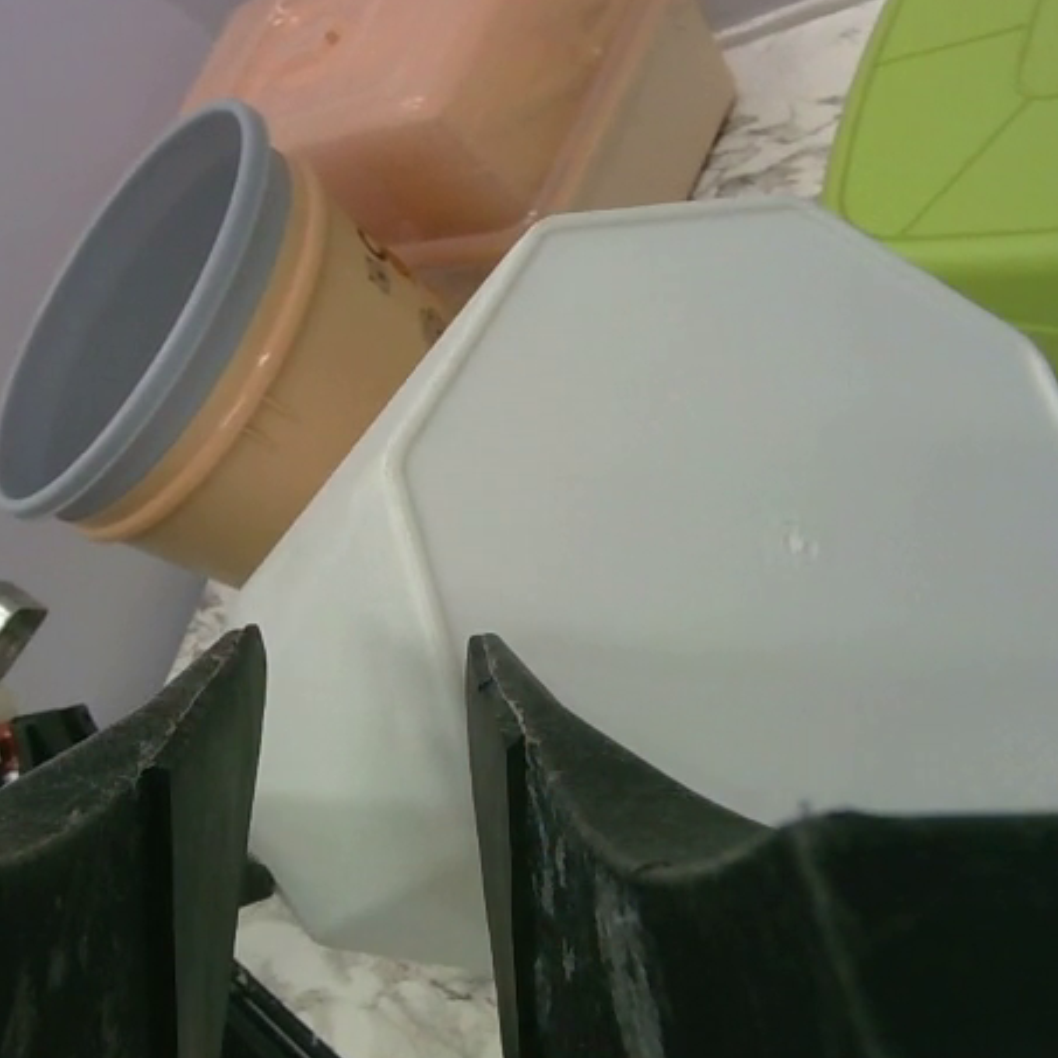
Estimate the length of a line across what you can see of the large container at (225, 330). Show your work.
Physical size ≈ 20.0 cm
Edges: (76, 521), (327, 199)
Size in the image = √((327 − 76)² + (521 − 199)²) = 408 px
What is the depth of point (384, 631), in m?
0.16
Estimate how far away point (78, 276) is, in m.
0.58
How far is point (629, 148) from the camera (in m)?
0.54
